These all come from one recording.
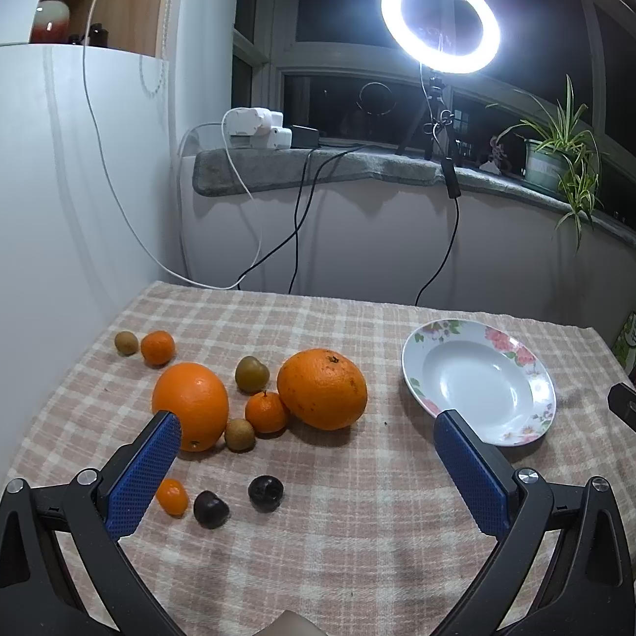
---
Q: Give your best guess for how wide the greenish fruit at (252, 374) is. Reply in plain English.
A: Just about 3 centimeters.
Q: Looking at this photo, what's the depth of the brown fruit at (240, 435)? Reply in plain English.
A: Depth: 22 centimeters.
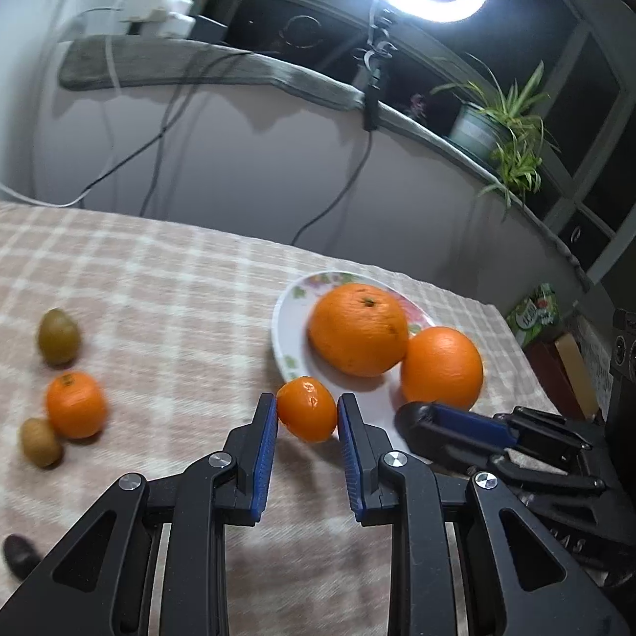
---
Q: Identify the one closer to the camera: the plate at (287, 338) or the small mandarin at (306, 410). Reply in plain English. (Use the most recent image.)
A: The small mandarin is closest.
